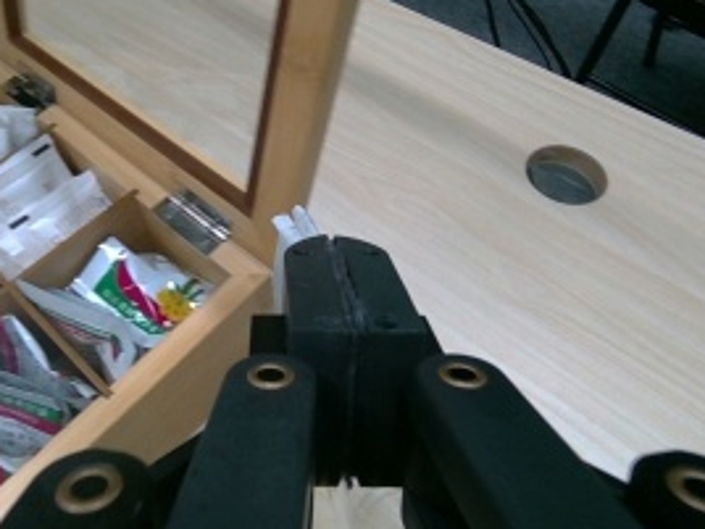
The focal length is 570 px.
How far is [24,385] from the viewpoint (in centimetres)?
20.4

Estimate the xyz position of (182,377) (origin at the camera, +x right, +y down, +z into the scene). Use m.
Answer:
(-0.070, 0.046, 0.229)

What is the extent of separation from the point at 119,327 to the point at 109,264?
4.0 cm

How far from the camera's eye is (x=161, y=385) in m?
0.217

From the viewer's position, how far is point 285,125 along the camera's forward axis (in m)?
0.202

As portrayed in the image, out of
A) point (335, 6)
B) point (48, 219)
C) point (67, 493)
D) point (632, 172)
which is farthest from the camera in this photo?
point (632, 172)

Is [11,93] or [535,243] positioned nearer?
[11,93]

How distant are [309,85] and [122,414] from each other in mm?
137

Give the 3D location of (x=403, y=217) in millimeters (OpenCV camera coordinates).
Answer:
(30, -29, 356)

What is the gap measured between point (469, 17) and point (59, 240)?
1442mm

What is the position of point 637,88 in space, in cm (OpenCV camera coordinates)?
(63.2, -39.6, 134.8)

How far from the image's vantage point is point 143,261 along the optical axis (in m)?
0.258

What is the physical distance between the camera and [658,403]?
30.3cm

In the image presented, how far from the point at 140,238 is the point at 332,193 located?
132 millimetres

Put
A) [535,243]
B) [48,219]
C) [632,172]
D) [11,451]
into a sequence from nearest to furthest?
1. [11,451]
2. [48,219]
3. [535,243]
4. [632,172]

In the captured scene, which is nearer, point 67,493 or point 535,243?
point 67,493

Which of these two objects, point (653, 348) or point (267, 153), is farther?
point (653, 348)

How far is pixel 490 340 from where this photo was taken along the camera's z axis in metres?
0.315

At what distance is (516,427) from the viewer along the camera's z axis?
6.5 cm

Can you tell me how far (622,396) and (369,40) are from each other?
304 mm

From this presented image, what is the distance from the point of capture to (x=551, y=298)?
0.331 meters

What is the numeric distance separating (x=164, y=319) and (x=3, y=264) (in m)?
0.090

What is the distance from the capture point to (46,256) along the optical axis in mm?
237
